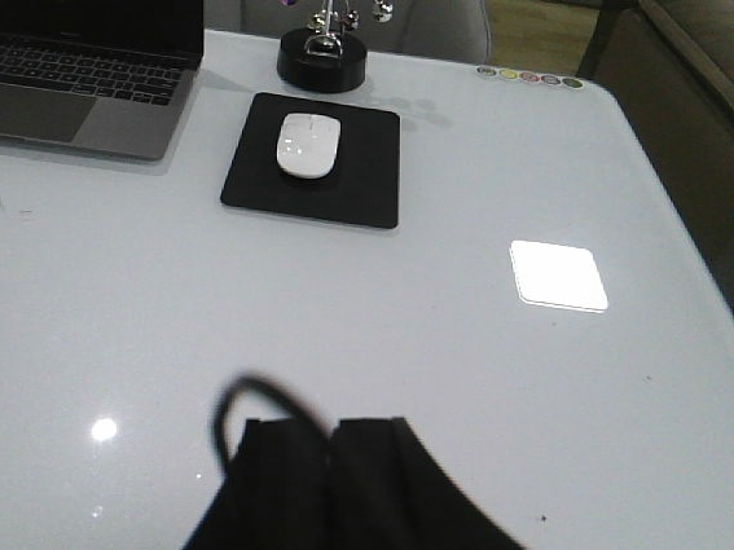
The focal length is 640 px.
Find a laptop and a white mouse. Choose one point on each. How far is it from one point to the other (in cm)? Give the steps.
Laptop: at (77, 74), depth: about 68.1 cm
White mouse: at (310, 136), depth: about 62.4 cm
Gap in the image plane: about 26.0 cm
Depth gap = 68.1 - 62.4 = 5.7 cm
Straight-line distance = sqrt(gap in the image plane^2 + depth gap^2) = sqrt(26.0^2 + 5.7^2) = 26.6 cm
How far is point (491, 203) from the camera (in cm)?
62.1
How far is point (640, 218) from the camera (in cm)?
63.0
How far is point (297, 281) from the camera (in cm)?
51.6
